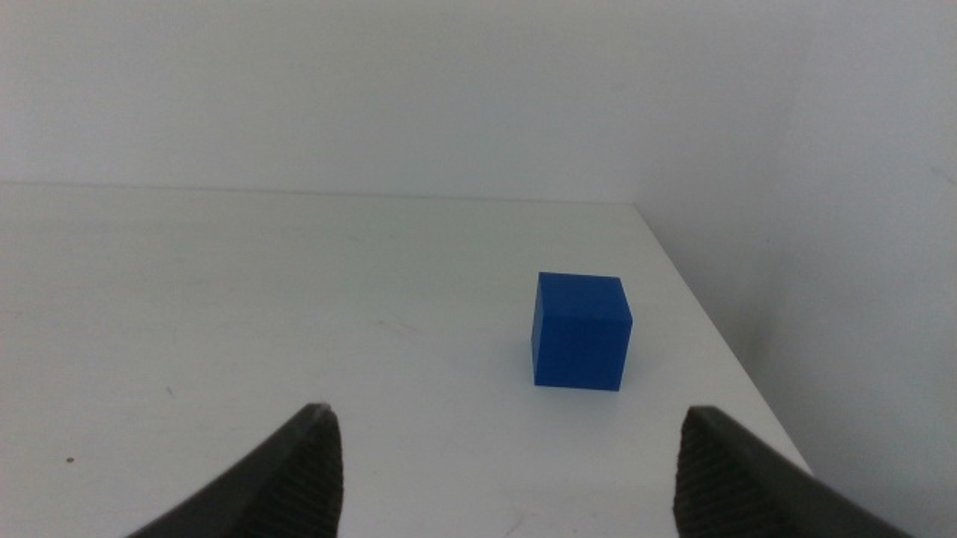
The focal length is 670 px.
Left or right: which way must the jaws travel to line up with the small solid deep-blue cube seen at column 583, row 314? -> right
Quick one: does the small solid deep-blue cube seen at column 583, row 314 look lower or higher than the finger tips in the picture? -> higher
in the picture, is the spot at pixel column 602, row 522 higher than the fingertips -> no
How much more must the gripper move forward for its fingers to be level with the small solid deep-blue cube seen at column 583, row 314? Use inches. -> 9.4in
